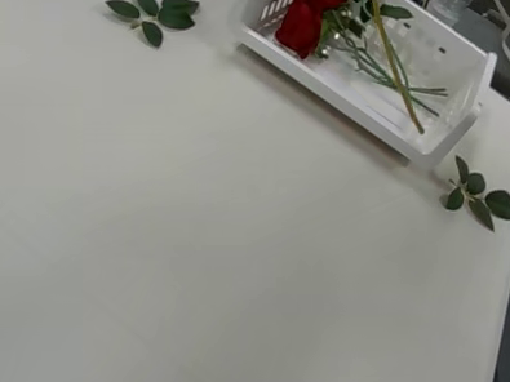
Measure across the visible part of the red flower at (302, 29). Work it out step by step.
True size ~ 6.2 cm
Edge pixels: (284, 17), (318, 40)
Size in pixels = sqrt((318 - 284)**2 + (40 - 17)**2) = 41 px
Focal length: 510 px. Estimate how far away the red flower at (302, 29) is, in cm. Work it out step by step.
Distance from the camera = focal length * true size / size in pixels = 510 * 6.2 / 41 = 77.1 cm
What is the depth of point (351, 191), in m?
0.645
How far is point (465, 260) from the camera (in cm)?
65.8
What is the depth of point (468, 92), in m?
0.783
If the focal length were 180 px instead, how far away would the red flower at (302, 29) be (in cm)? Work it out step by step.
Distance from the camera = focal length * true size / size in pixels = 180 * 6.2 / 41 = 27.2 cm
